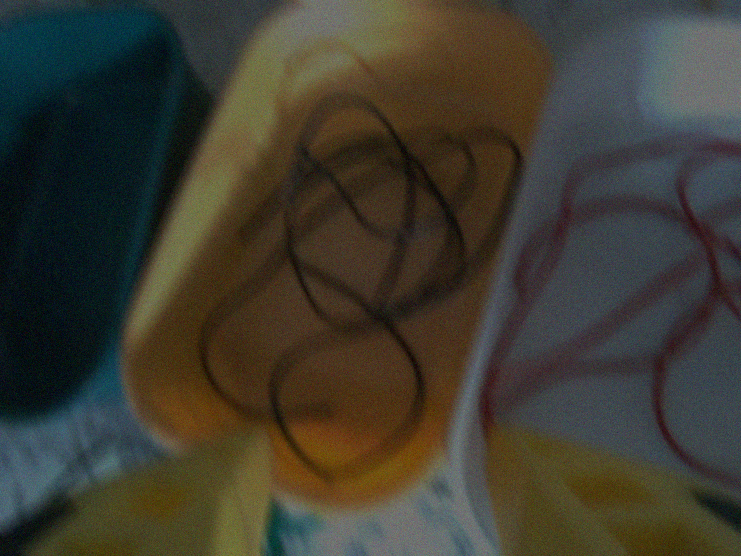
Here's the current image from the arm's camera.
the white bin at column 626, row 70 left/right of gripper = right
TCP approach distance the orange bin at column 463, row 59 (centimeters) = 20.2
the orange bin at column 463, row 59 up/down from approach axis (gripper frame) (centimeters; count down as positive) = -7.6
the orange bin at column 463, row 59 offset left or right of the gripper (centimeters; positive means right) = +4.9
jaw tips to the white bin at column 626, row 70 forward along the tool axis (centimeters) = 16.7
